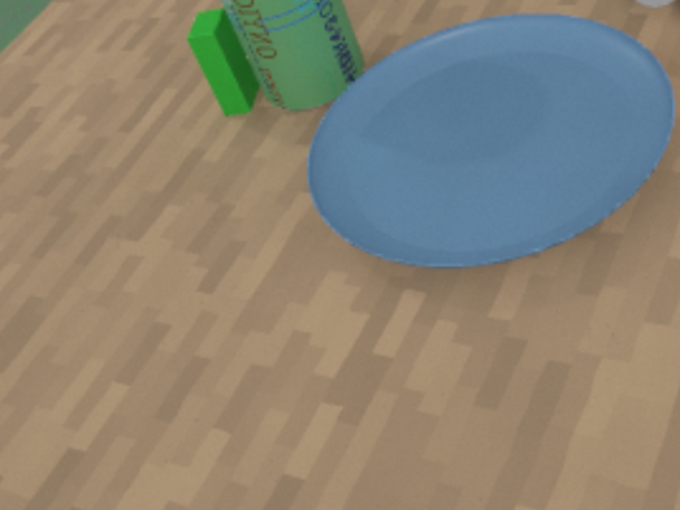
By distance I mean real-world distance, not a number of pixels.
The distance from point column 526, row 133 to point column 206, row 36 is 0.221 m.
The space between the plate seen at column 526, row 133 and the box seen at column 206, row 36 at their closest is 0.076 m.
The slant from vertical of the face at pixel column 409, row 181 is 90°.
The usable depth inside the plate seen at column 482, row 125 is 0.014 m.
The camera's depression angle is 43°.
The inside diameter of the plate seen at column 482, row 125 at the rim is 0.217 m.
